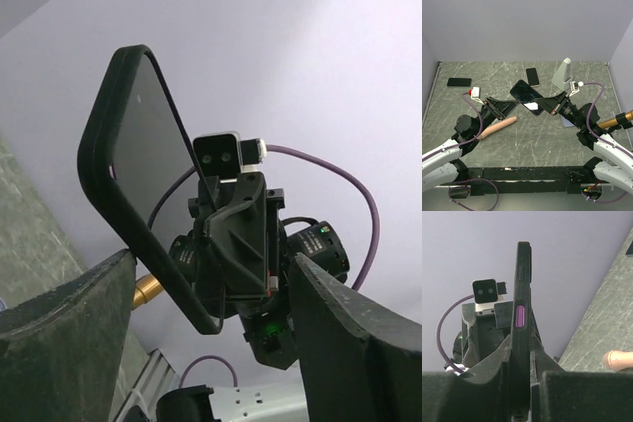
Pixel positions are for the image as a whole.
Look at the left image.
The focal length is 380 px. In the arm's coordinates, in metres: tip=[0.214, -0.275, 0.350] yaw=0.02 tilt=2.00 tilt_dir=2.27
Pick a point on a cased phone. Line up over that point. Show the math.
Cased phone: at (146, 167)
Where the gripper would land: (181, 279)
Gap right in the picture ≈ -0.041 m
Gap up in the picture ≈ -0.013 m, ignoring height (the point only appears above the landing spot because of the viewpoint)
Picture right, in the arm's axes = (cos(yaw), sin(yaw)) = (cos(0.02), sin(0.02)) = (1.000, 0.020)
Picture up, in the arm's axes = (-sin(yaw), cos(yaw)) = (-0.020, 1.000)
Move = gap right · picture right + gap up · picture up = -0.041 · (1.000, 0.020) + (-0.013) · (-0.020, 1.000) = (-0.041, -0.014) m
New position = tip + move = (0.214, -0.275) + (-0.041, -0.014) = (0.173, -0.289) m
Distance to move = √((-0.041)² + (-0.014)²) = 0.043 m
Already lined up (within 0.02 m)? 0.043 ≥ 0.02, so no
